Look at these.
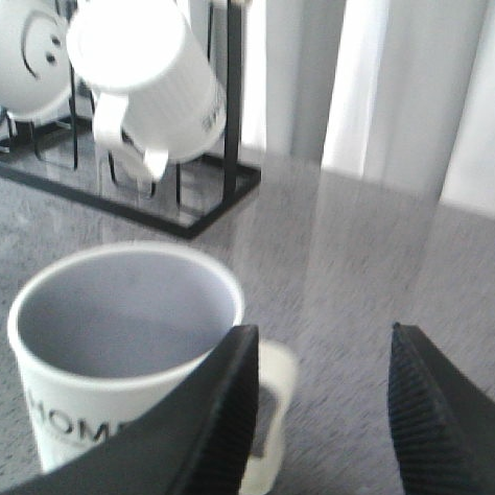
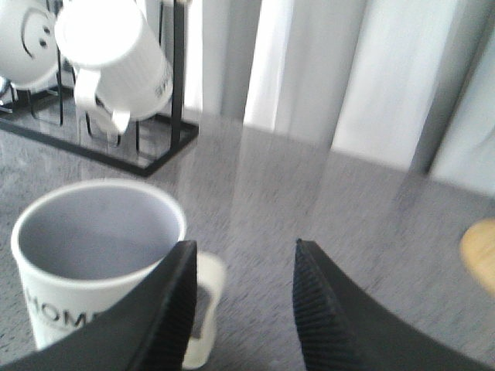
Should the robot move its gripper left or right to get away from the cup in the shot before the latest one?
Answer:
right
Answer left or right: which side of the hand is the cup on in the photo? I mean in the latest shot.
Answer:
left
